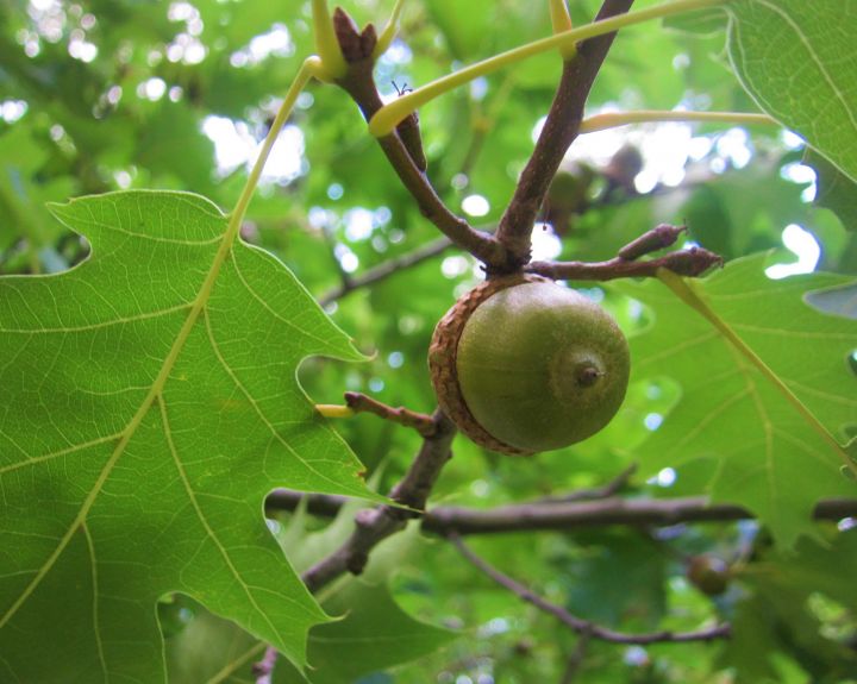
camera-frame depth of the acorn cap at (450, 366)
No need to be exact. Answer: Around 0.15 meters.
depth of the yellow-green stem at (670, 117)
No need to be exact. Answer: Around 0.16 meters.
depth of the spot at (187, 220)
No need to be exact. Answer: Around 0.15 meters.
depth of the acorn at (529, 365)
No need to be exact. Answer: Around 0.14 meters.
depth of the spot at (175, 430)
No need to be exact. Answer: Around 0.15 meters.
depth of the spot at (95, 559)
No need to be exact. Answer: Around 0.16 meters.
